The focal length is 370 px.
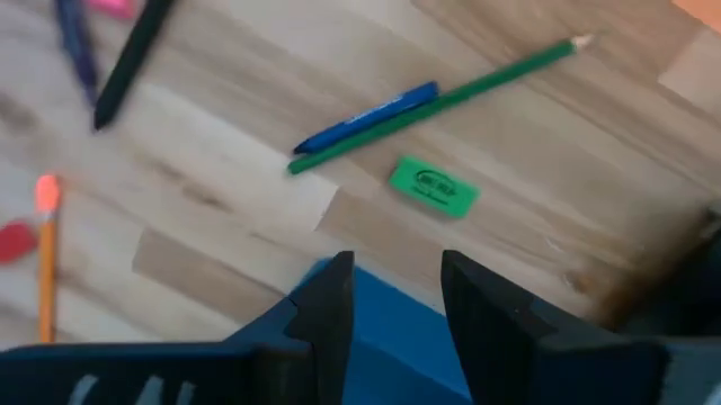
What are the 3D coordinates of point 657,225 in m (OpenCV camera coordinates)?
(0.166, 0.013, 0.208)

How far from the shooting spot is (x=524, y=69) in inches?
7.22

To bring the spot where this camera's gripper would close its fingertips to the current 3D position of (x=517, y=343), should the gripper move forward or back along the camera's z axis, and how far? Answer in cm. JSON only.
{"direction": "back", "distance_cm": 4.5}

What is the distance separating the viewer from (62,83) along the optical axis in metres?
0.21

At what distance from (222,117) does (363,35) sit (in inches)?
3.65

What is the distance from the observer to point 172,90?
0.686 ft

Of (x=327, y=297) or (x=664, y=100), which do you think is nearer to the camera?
(x=327, y=297)

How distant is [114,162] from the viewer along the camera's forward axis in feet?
0.75

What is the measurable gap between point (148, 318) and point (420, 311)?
202 millimetres

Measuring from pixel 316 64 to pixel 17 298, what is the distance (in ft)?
0.96

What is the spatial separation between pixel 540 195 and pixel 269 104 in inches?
6.37

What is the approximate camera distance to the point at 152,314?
0.27 m

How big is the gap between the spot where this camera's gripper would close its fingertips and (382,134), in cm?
11.1

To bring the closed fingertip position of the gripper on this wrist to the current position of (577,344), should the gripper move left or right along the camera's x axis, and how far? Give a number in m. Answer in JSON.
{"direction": "right", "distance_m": 0.022}

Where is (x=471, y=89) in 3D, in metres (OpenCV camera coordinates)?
(0.054, -0.059, 0.190)

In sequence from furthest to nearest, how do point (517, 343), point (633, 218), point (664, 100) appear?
point (633, 218), point (664, 100), point (517, 343)

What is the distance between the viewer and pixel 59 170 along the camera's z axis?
23.5 cm

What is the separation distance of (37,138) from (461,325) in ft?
0.91

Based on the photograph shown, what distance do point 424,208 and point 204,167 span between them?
0.14 meters

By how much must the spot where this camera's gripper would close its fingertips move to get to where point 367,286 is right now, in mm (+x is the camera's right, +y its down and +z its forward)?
(-10, 33, 117)

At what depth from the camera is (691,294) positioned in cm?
19.7

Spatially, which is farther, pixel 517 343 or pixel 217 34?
pixel 217 34

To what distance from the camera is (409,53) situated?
0.19 metres

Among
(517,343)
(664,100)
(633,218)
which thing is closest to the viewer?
(517,343)

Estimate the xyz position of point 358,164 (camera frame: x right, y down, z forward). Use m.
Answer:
(-0.004, -0.023, 0.213)

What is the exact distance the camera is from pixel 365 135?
204mm

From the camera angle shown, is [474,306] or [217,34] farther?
[217,34]
